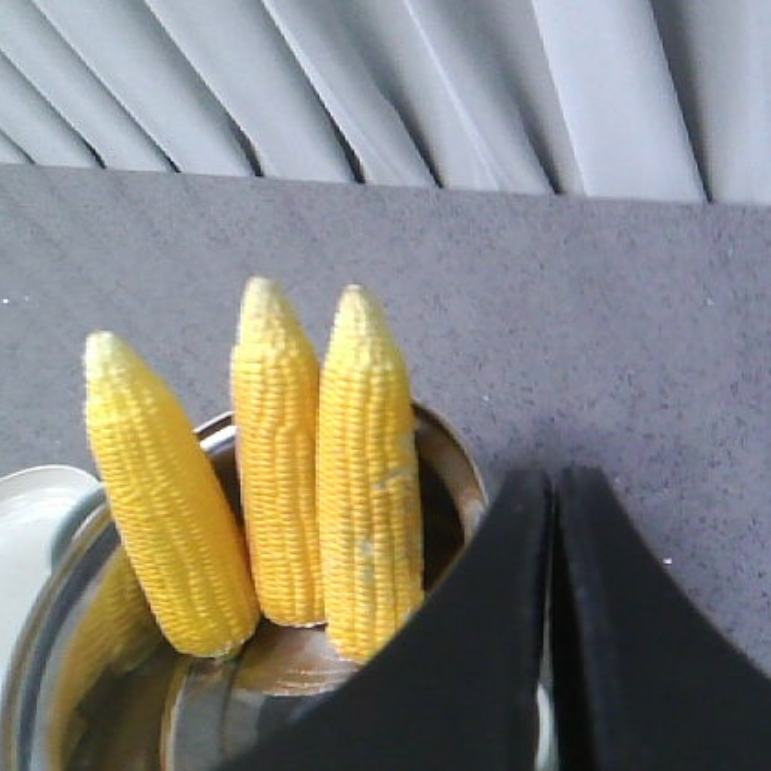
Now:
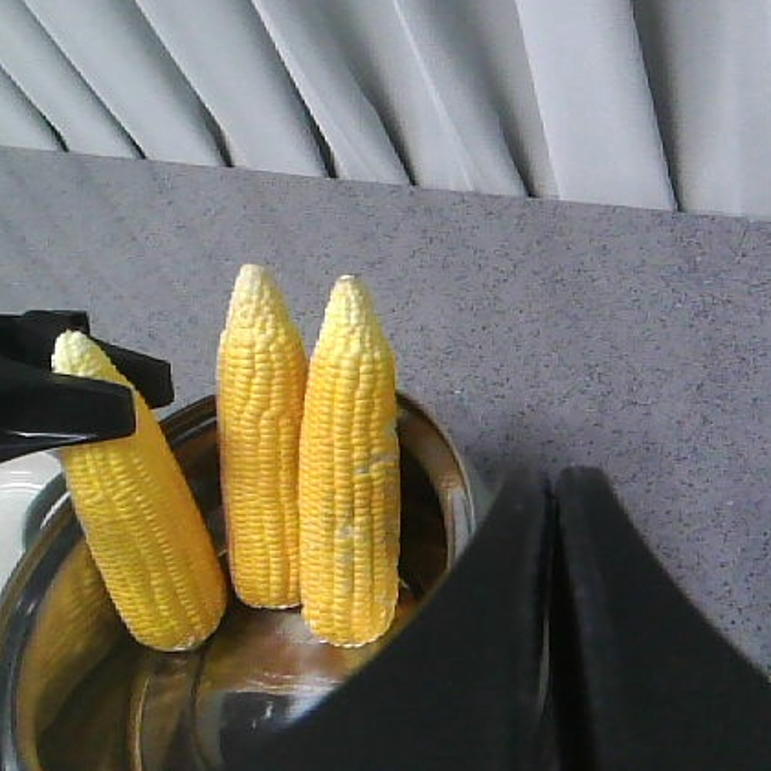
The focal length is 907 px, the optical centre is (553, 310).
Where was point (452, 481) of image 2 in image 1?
[471, 495]
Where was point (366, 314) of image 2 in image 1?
[376, 325]
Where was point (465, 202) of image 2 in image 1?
[491, 203]
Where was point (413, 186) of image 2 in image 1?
[440, 188]
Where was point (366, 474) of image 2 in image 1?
[383, 489]
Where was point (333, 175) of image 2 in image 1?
[360, 180]
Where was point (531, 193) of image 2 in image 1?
[557, 191]
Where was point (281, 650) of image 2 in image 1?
[309, 669]
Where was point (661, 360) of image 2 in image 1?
[693, 360]
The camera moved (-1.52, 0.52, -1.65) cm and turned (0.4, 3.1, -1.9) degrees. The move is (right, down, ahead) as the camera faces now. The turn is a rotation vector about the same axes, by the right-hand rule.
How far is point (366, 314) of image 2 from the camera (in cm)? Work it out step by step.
In image 1: (376, 325)
Lens distortion: small
Corrected for the turn = (376, 325) rotated by (-0.4, -3.1, 1.9) degrees = (324, 325)
Parallax in x = 324 − 366 = -42 px
Pixels from centre = 324 − 553 = -229 px
Depth = (focal length × move right − pixels from centre × move ahead) / parallax = (907 × (-1.52) − (-229) × (-1.65)) / (-42) = (-1378.64 − 377.85) / (-42) = -1756.49 / (-42) = 41.8 cm
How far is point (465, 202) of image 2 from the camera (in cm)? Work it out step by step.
In image 1: (491, 203)
Lens distortion: small
Corrected for the turn = (491, 203) rotated by (-0.4, -3.1, 1.9) degrees = (445, 206)
Parallax in x = 445 − 465 = -20 px
Pixels from centre = 445 − 553 = -108 px
Depth = (focal length × move right − pixels from centre × move ahead) / parallax = (907 × (-1.52) − (-108) × (-1.65)) / (-20) = (-1378.64 − 178.2) / (-20) = -1556.84 / (-20) = 77.8 cm
